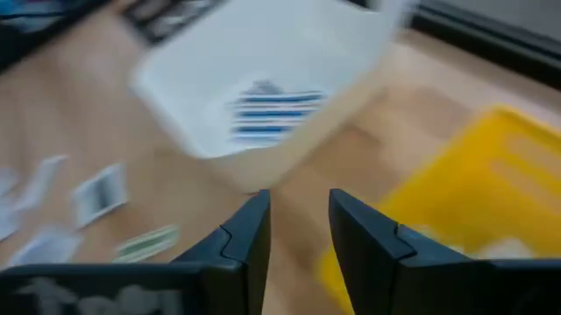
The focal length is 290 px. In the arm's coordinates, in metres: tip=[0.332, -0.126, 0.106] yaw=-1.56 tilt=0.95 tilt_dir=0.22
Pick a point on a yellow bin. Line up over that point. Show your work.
Yellow bin: pixel (478, 185)
Spot straight below the gripper: (338, 263)
Gap right in the picture: about 0.104 m
Gap up in the picture: about 0.047 m
Picture right, in the arm's axes = (cos(yaw), sin(yaw)) = (cos(-1.56), sin(-1.56)) = (0.011, -1.000)
Picture up, in the arm's axes = (-sin(yaw), cos(yaw)) = (1.000, 0.011)
Move = gap right * picture right + gap up * picture up = 0.104 * (0.011, -1.000) + 0.047 * (1.000, 0.011) = (0.048, -0.103) m
Target = tip + move = (0.332, -0.126) + (0.048, -0.103) = (0.380, -0.229) m
Distance to move = sqrt(0.048^2 + (-0.103)^2) = 0.114 m
Lined up already (within 0.02 m)? 0.114 >= 0.02, so no
